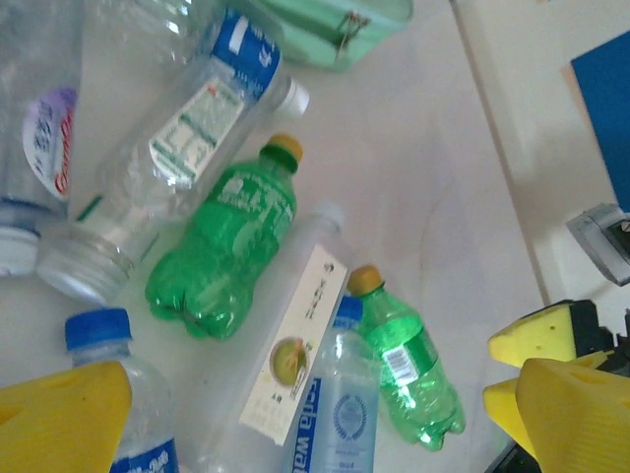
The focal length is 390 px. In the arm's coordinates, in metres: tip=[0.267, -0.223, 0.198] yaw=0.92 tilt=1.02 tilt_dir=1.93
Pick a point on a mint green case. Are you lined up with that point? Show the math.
Mint green case: at (322, 33)
Going straight down, the gripper lands at: (139, 383)
Gap right in the picture: about 0.104 m
Gap up in the picture: about 0.285 m
Picture right, in the arm's axes = (cos(yaw), sin(yaw)) = (cos(0.92), sin(0.92)) = (0.606, 0.796)
Picture up, in the arm's axes = (-sin(yaw), cos(yaw)) = (-0.796, 0.606)
Move = gap right * picture right + gap up * picture up = 0.104 * (0.606, 0.796) + 0.285 * (-0.796, 0.606) = (-0.164, 0.255) m
Target = tip + move = (0.267, -0.223) + (-0.164, 0.255) = (0.103, 0.032) m
Distance to move = sqrt((-0.164)^2 + 0.255^2) = 0.303 m
Lined up (within 0.02 m)? 0.303 >= 0.02, so no
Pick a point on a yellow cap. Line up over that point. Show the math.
Yellow cap: at (366, 280)
Going straight down, the gripper lands at: (139, 383)
Gap right in the picture: about 0.168 m
Gap up in the picture: about 0.079 m
Picture right, in the arm's axes = (cos(yaw), sin(yaw)) = (cos(0.92), sin(0.92)) = (0.606, 0.796)
Picture up, in the arm's axes = (-sin(yaw), cos(yaw)) = (-0.796, 0.606)
Move = gap right * picture right + gap up * picture up = 0.168 * (0.606, 0.796) + 0.079 * (-0.796, 0.606) = (0.039, 0.182) m
Target = tip + move = (0.267, -0.223) + (0.039, 0.182) = (0.306, -0.041) m
Distance to move = sqrt(0.039^2 + 0.182^2) = 0.186 m
Lined up to begin with (within 0.02 m)? 0.186 >= 0.02, so no
